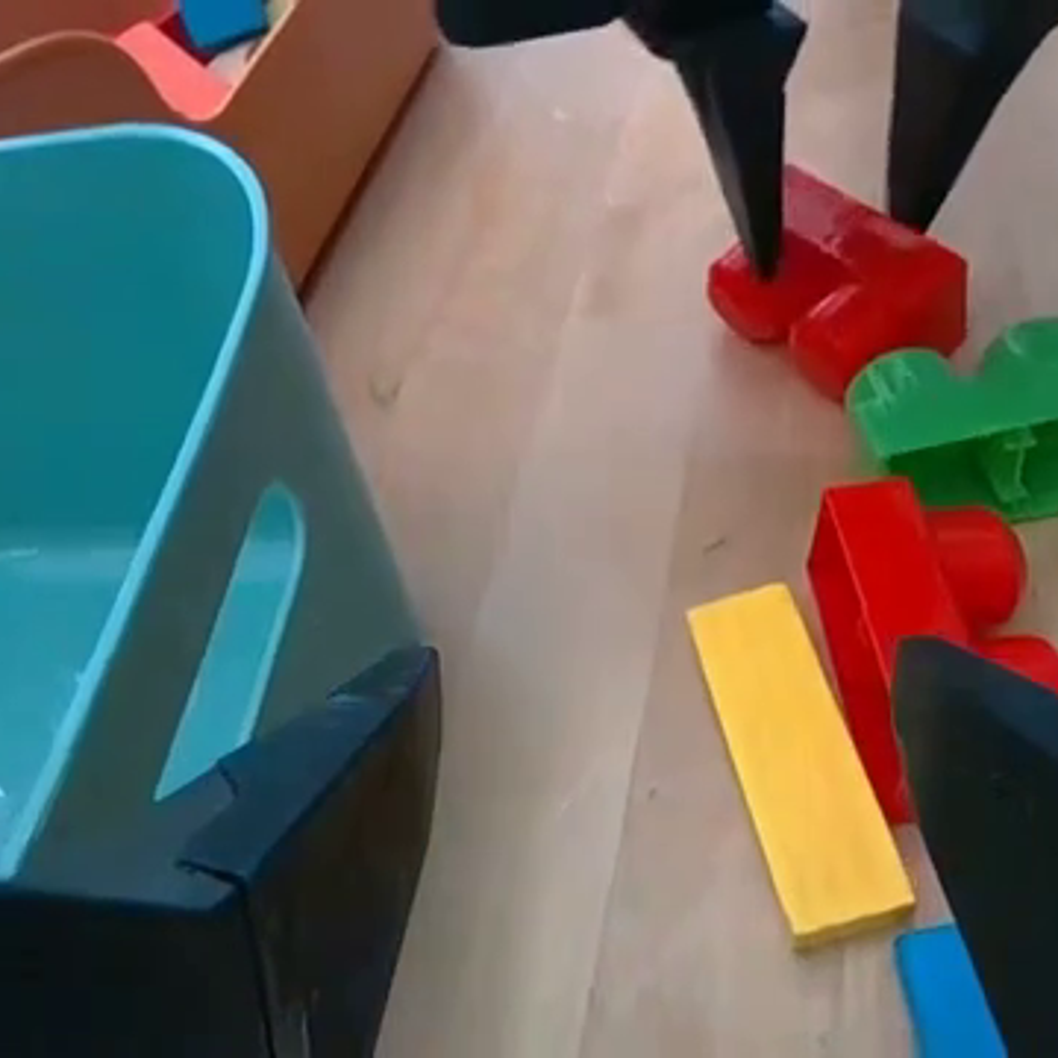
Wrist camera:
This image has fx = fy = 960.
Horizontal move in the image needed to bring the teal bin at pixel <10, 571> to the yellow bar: right.
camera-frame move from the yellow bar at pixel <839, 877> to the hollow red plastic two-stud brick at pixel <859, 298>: 2.2 cm right, 12.2 cm up and 5.9 cm forward
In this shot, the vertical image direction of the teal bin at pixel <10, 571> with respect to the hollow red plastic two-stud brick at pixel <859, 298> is down.
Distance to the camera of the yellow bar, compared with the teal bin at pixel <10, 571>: closer.
